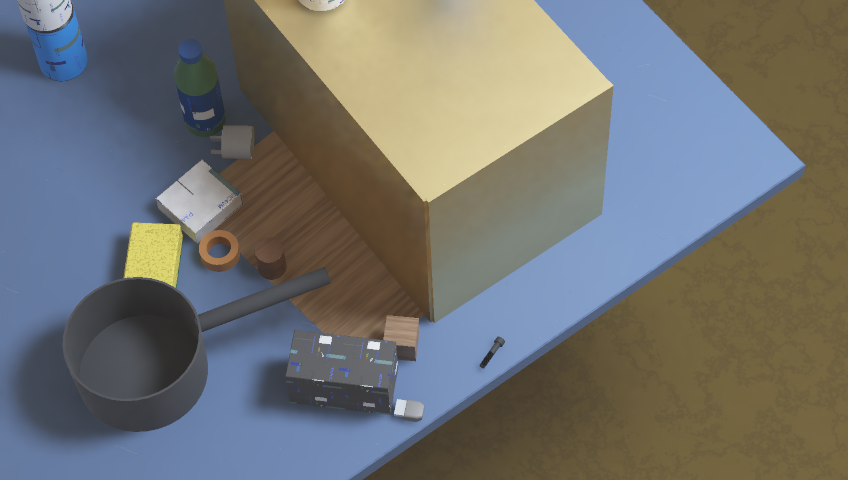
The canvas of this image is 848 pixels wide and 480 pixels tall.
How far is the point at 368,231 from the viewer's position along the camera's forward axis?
108.06 inches

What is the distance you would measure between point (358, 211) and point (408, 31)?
26.9cm

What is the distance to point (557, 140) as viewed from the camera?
100.54 inches

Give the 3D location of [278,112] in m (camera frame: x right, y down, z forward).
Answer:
(-0.190, -0.167, 2.805)

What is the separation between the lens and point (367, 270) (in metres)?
2.768

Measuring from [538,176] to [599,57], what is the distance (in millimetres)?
382

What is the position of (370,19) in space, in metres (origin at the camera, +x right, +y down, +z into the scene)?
(-0.065, -0.266, 2.594)

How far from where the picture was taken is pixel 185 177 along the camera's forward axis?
2811 millimetres

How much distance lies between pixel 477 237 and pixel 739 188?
406 millimetres

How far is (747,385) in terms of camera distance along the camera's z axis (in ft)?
11.890

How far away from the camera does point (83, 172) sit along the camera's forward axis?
285.3cm

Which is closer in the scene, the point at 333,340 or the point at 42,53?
the point at 333,340

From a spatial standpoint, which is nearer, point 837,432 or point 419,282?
point 419,282

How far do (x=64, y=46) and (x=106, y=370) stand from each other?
456 mm

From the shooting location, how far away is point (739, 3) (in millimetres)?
4012

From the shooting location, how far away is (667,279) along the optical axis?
3728 mm

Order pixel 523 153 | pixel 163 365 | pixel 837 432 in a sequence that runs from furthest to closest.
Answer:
pixel 837 432 > pixel 163 365 > pixel 523 153
